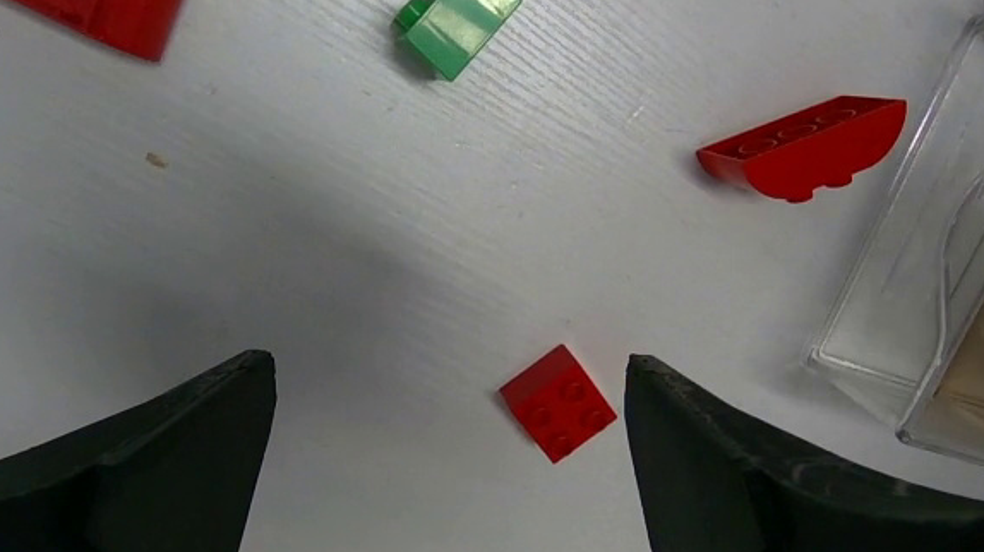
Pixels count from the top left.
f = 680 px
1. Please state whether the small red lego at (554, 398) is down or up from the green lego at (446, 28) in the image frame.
down
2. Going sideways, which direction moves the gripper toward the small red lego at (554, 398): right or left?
right
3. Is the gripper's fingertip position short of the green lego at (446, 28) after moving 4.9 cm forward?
Yes
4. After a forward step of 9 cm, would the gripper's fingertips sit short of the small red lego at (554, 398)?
No
